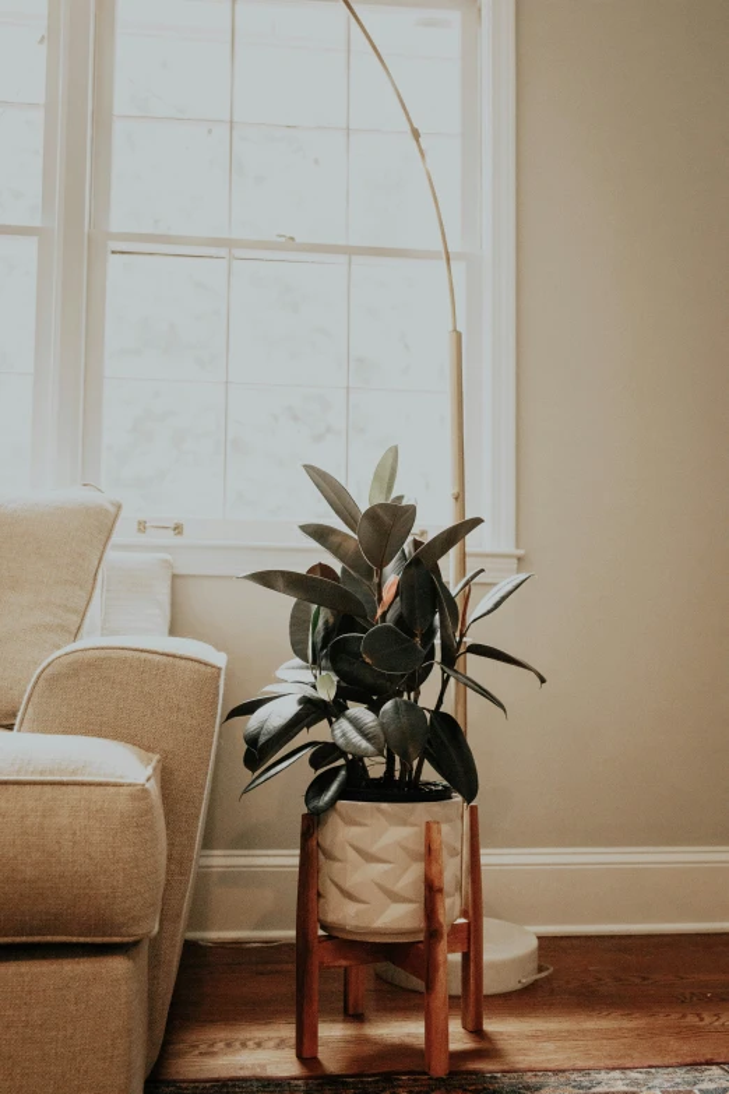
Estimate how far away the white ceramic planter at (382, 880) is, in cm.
157.8
